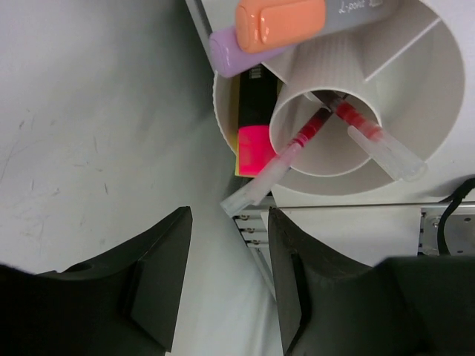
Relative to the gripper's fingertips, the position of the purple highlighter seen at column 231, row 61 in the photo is higher.
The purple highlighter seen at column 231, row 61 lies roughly 0.077 metres from the fingertips.
